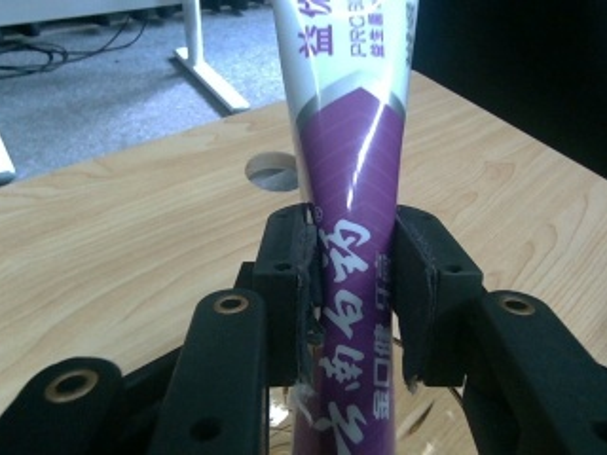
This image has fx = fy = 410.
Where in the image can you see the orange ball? orange ball not found
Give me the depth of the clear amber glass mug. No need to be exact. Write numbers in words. no clear amber glass mug in this image
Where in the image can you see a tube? <353, 237>
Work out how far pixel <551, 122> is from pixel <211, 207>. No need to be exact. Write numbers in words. one hundred ten centimetres
